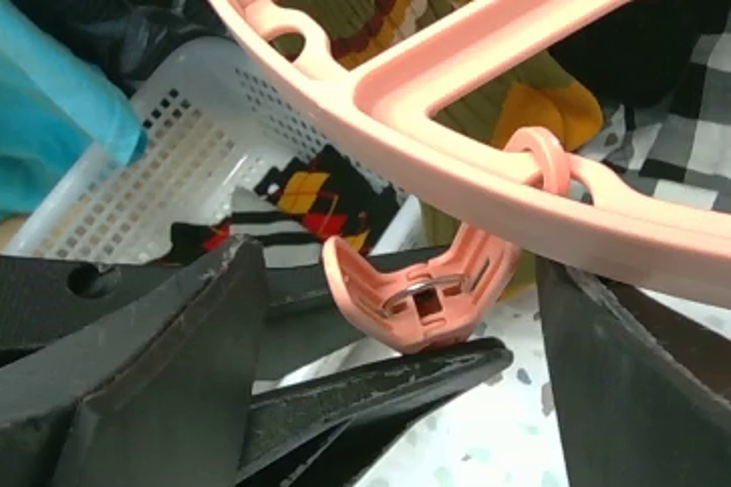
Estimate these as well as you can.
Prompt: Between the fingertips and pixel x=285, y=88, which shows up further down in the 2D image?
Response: the fingertips

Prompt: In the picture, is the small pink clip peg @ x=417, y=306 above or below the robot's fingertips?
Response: below

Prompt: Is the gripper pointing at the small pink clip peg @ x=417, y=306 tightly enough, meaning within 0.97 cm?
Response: no

